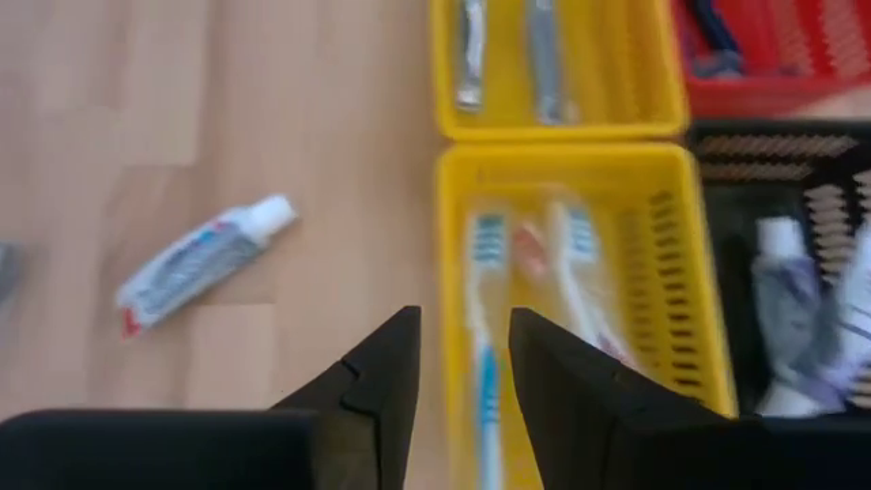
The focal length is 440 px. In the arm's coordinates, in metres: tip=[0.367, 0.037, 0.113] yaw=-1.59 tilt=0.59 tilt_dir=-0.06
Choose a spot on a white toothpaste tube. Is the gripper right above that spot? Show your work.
White toothpaste tube: pixel (222, 245)
Where the gripper would land: (455, 334)
Offset right in the image: about -0.111 m
Offset up in the image: about 0.044 m
Image right, in the arm's axes = (cos(yaw), sin(yaw)) = (cos(-1.59), sin(-1.59)) = (-0.019, -1.000)
Image up, in the arm's axes = (-sin(yaw), cos(yaw)) = (1.000, -0.019)
Move = offset right * image right + offset up * image up = -0.111 * (-0.019, -1.000) + 0.044 * (1.000, -0.019) = (0.046, 0.110) m
Target = tip + move = (0.367, 0.037) + (0.046, 0.110) = (0.413, 0.147) m
Length of the move = sqrt(0.046^2 + 0.110^2) = 0.119 m
Lined up (within 0.02 m)? 0.119 >= 0.02, so no
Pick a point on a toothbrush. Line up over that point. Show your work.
Toothbrush: pixel (579, 266)
Where the gripper would land: (455, 334)
Offset right in the image: about 0.058 m
Offset up in the image: about 0.032 m
Image right, in the arm's axes = (cos(yaw), sin(yaw)) = (cos(-1.59), sin(-1.59)) = (-0.019, -1.000)
Image up, in the arm's axes = (-sin(yaw), cos(yaw)) = (1.000, -0.019)
Move = offset right * image right + offset up * image up = 0.058 * (-0.019, -1.000) + 0.032 * (1.000, -0.019) = (0.031, -0.059) m
Target = tip + move = (0.367, 0.037) + (0.031, -0.059) = (0.398, -0.022) m
Length of the move = sqrt(0.031^2 + (-0.059)^2) = 0.067 m
Already lined up (within 0.02 m)? 0.067 >= 0.02, so no
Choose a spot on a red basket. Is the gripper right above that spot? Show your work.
Red basket: pixel (803, 38)
Where the gripper would land: (455, 334)
Offset right in the image: about 0.209 m
Offset up in the image: about 0.171 m
Image right, in the arm's axes = (cos(yaw), sin(yaw)) = (cos(-1.59), sin(-1.59)) = (-0.019, -1.000)
Image up, in the arm's axes = (-sin(yaw), cos(yaw)) = (1.000, -0.019)
Move = offset right * image right + offset up * image up = 0.209 * (-0.019, -1.000) + 0.171 * (1.000, -0.019) = (0.167, -0.212) m
Target = tip + move = (0.367, 0.037) + (0.167, -0.212) = (0.534, -0.175) m
Length of the move = sqrt(0.167^2 + (-0.212)^2) = 0.270 m
Lined up (within 0.02 m)? 0.270 >= 0.02, so no
